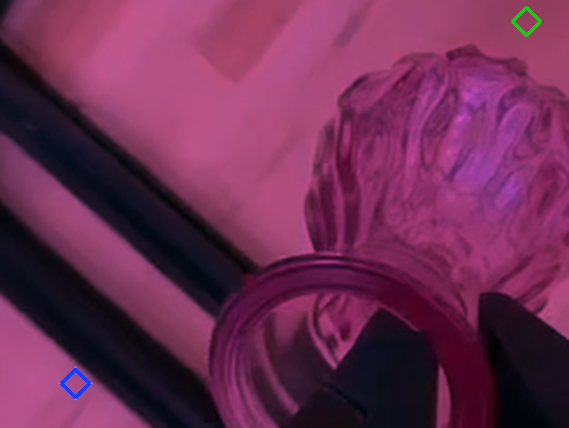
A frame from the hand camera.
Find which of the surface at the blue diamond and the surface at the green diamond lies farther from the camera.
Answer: The surface at the blue diamond.
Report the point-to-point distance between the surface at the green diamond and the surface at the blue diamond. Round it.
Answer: 9 inches.
